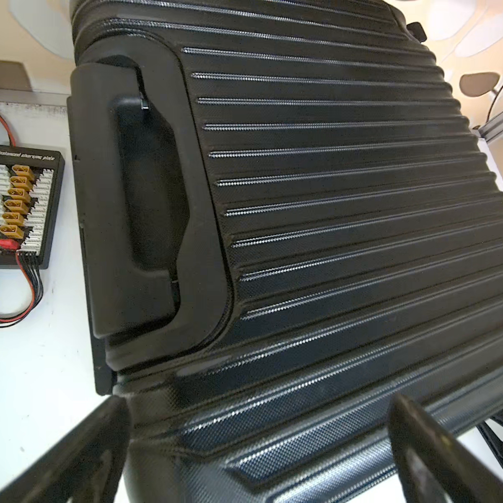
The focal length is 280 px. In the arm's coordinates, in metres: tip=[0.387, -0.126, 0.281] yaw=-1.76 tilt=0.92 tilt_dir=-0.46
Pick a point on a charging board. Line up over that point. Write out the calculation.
Charging board: pixel (17, 204)
Where the gripper would land: (228, 399)
Error right in the picture: about -0.202 m
Error up in the picture: about 0.176 m
Picture right, in the arm's axes = (cos(yaw), sin(yaw)) = (cos(-1.76), sin(-1.76)) = (-0.188, -0.982)
Picture up, in the arm's axes = (-sin(yaw), cos(yaw)) = (0.982, -0.188)
Move = error right * picture right + error up * picture up = -0.202 * (-0.188, -0.982) + 0.176 * (0.982, -0.188) = (0.211, 0.165) m
Goal = tip + move = (0.387, -0.126) + (0.211, 0.165) = (0.598, 0.039) m
Length of the move = sqrt(0.211^2 + 0.165^2) = 0.268 m
Lined up to begin with (within 0.02 m)? 0.268 >= 0.02, so no
